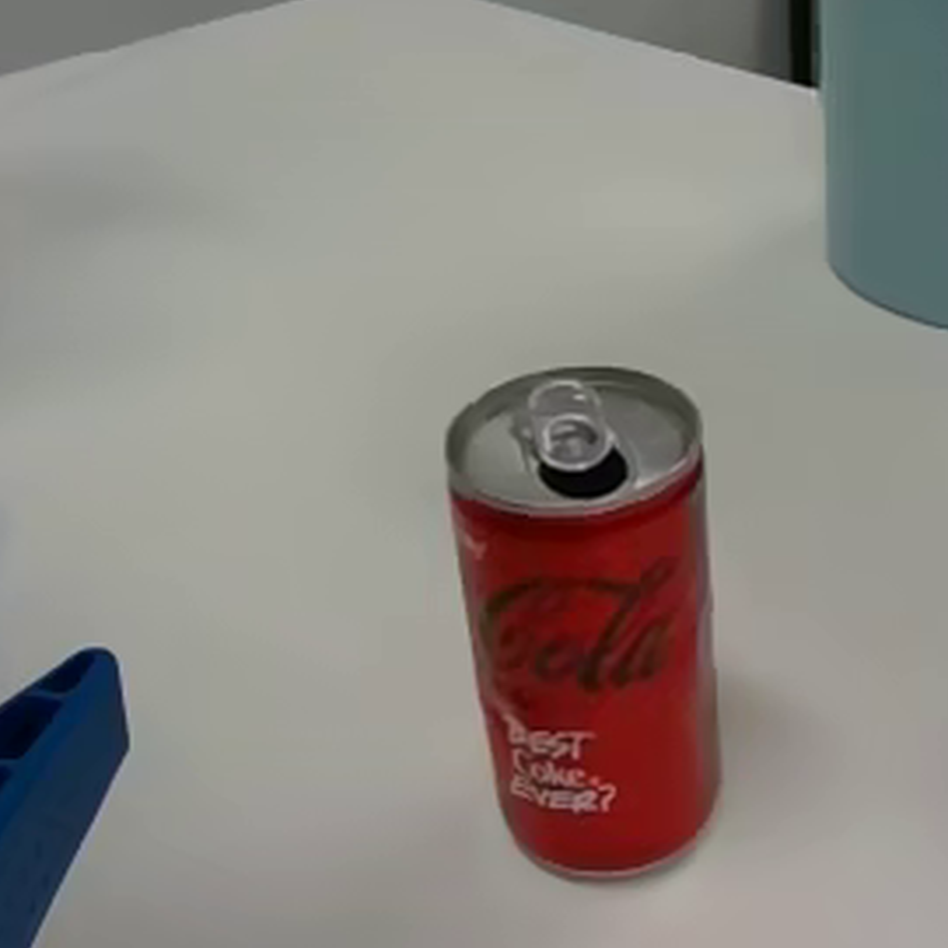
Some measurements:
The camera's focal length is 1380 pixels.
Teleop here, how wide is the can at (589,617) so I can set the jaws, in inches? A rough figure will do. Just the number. 2
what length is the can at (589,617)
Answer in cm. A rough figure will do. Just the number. 11
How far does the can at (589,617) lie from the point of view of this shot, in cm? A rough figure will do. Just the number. 26
